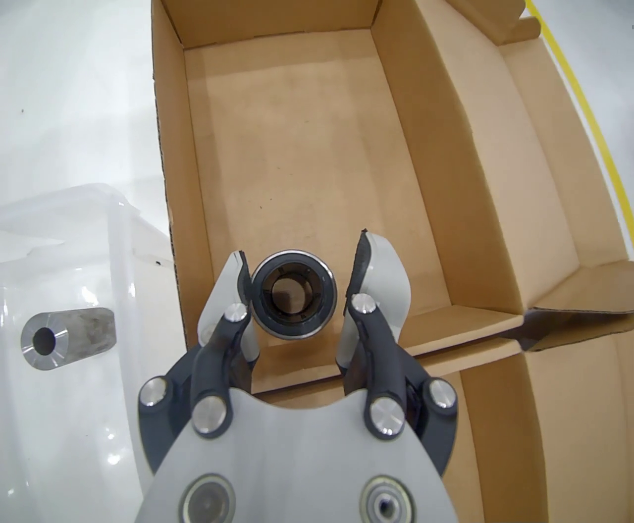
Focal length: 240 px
What's the distance to point (x=516, y=270) from the camera position? Roughly is fine.
Answer:
around 15 cm
whats closer to the camera point (x=303, y=87) or point (x=459, y=294)
Answer:
point (x=459, y=294)
Less than 15 cm between the lens and point (x=125, y=94)? Reply YES or NO.
Answer:
NO
Give me the range from the camera to point (x=477, y=23). Roughly is fine.
Answer:
around 24 cm
Say the depth of point (x=357, y=221). Roughly is fine.
Answer:
around 21 cm
Say how far point (x=83, y=64) is from point (x=125, y=94). Roughly is fine.
Answer:
around 7 cm
Range to point (x=83, y=64)? Roughly is fine.
Answer:
around 22 cm
